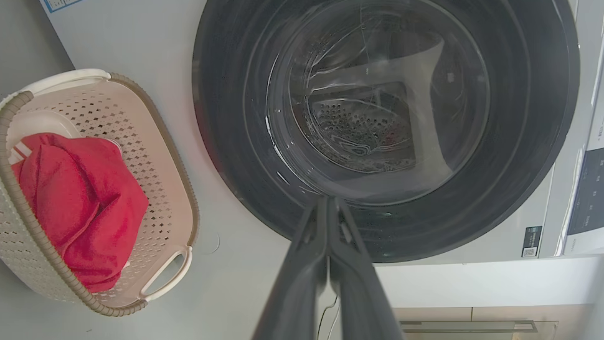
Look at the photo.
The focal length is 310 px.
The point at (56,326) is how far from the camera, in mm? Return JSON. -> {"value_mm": 419}
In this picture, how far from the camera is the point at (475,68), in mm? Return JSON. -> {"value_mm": 331}
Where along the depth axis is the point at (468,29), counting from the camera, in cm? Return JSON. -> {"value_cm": 31.1}
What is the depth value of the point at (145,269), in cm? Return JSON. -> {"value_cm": 41.1}
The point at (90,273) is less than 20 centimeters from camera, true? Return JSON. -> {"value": false}
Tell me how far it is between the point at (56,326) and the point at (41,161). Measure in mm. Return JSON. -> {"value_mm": 238}
